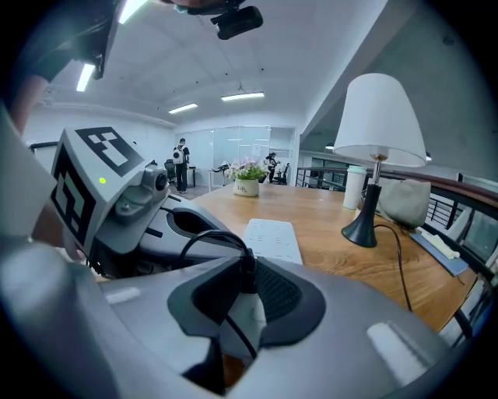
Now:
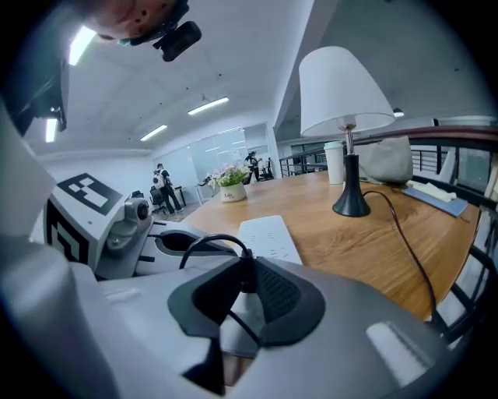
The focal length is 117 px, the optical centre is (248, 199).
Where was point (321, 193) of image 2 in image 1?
[332, 213]
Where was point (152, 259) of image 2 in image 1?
[160, 235]
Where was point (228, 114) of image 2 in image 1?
[259, 110]
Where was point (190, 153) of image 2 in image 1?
[212, 137]
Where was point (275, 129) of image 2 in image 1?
[302, 137]
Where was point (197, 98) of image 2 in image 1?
[234, 86]
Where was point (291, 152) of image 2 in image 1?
[311, 164]
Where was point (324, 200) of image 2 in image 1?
[334, 221]
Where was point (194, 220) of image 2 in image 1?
[202, 203]
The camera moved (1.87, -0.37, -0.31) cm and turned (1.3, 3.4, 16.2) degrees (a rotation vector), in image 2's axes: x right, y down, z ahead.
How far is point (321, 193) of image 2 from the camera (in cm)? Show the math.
In image 1: (332, 213)
Lens distortion: too large to triangulate
Estimated depth ≈ 40.0 cm
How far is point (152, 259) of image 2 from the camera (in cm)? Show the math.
In image 1: (160, 235)
Lens distortion: too large to triangulate
Estimated depth ≈ 7.9 cm
